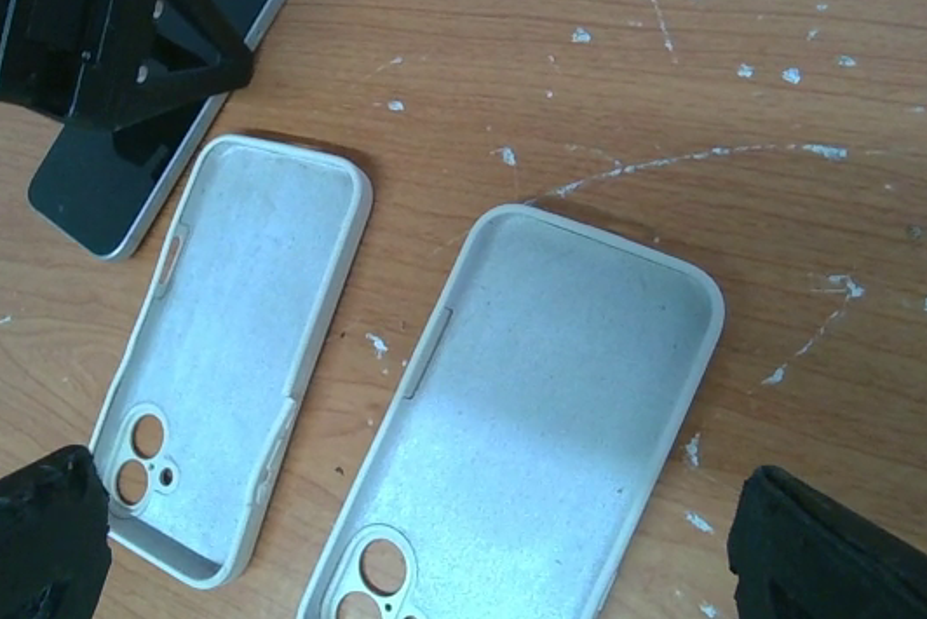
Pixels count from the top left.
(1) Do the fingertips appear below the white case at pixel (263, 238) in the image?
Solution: yes
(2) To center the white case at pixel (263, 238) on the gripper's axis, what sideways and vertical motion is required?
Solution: left: 6 centimeters, down: 4 centimeters
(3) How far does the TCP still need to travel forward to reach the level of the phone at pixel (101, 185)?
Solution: roughly 19 centimeters
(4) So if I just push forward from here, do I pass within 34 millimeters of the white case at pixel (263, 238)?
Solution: no
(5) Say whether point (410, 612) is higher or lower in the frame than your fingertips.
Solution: lower
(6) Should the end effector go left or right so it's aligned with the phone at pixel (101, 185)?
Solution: left
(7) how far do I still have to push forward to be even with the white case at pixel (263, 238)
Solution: roughly 16 centimeters
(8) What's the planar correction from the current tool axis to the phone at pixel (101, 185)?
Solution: left: 13 centimeters, down: 3 centimeters
